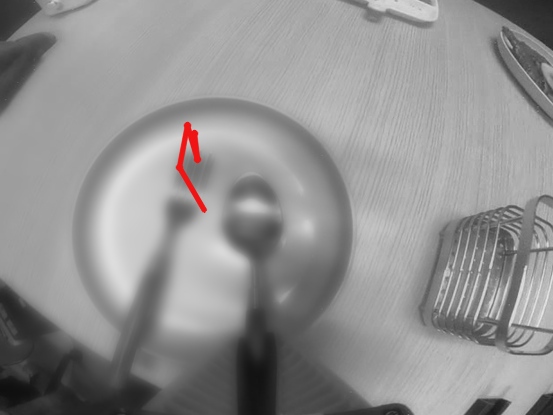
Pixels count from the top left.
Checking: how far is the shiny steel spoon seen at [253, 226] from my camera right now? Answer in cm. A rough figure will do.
19 cm
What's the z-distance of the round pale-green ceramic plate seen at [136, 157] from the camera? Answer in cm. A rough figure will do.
22 cm
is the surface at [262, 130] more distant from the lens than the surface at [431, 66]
no
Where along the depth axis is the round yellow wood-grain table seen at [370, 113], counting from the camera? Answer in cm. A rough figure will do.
25 cm
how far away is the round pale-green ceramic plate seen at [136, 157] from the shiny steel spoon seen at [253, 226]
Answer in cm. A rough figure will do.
12 cm
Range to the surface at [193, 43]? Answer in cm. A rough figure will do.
27 cm
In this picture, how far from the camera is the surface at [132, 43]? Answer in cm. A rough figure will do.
27 cm
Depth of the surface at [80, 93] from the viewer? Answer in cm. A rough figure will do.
25 cm
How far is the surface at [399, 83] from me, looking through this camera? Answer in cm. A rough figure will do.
26 cm
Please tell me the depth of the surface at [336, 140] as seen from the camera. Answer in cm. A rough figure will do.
24 cm
